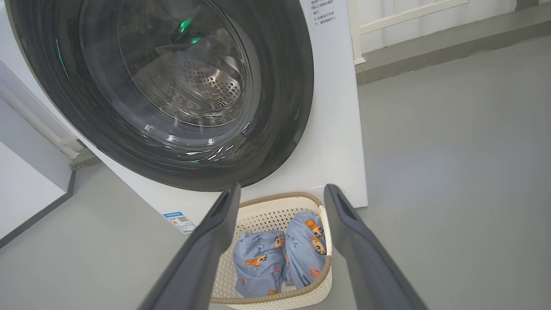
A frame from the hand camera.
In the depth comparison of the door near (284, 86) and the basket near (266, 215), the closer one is the door.
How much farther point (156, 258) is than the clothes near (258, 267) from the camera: 0.20 meters.
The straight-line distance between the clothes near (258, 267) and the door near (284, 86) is 0.37 meters.
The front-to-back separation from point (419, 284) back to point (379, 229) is 0.10 meters.
